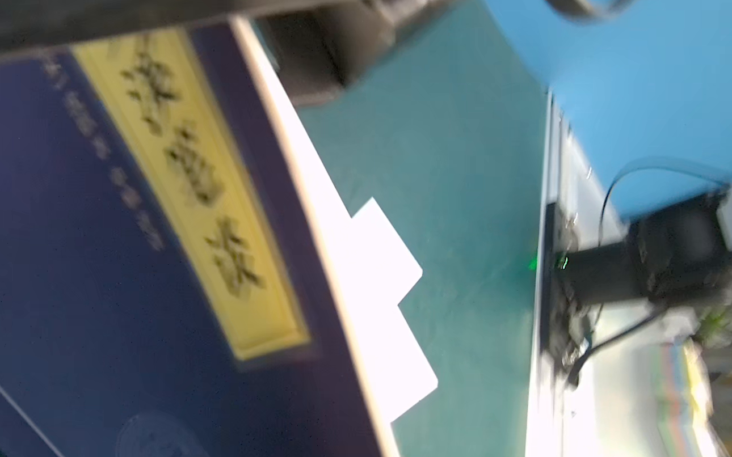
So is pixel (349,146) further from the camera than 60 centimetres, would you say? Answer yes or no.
No.

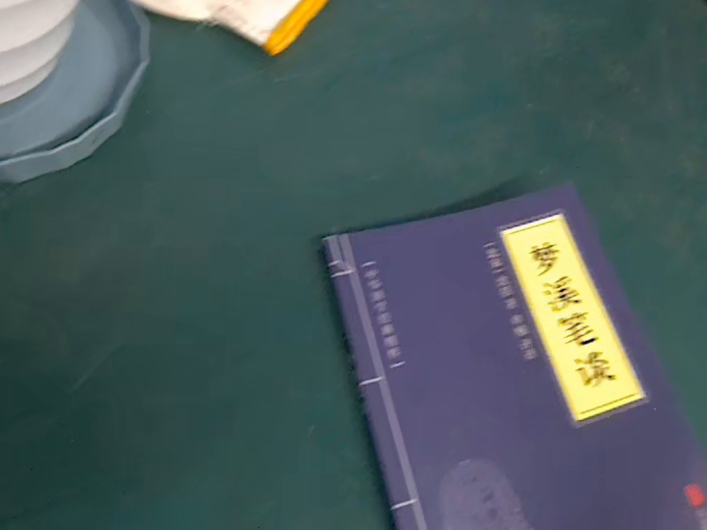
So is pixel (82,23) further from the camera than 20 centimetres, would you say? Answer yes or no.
Yes.

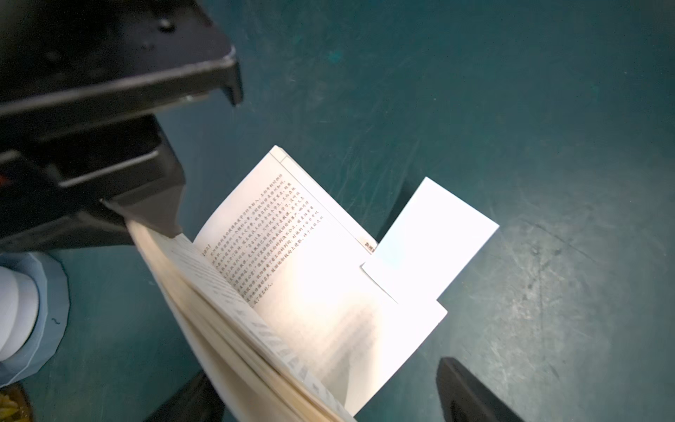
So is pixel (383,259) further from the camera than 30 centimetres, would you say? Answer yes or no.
No.

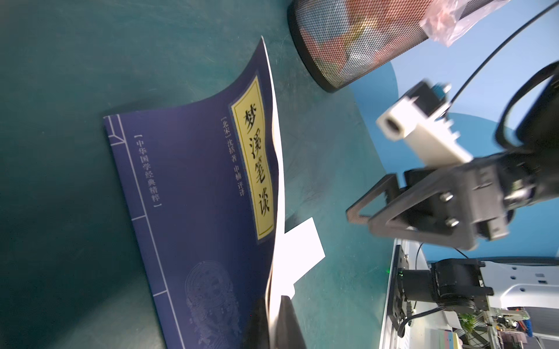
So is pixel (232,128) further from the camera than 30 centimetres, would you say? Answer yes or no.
No.

